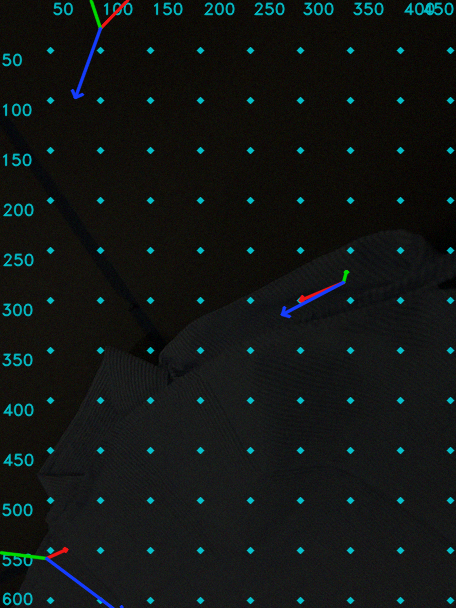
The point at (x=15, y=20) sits 280 mm from the camera.
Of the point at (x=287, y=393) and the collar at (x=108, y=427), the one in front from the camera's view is the point at (x=287, y=393).
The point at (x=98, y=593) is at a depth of 363 mm.
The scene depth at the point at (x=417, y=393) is 223 mm.
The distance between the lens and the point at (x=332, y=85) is 227 mm.
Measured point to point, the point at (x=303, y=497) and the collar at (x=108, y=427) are 144 mm apart.
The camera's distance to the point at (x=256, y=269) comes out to 264 mm.
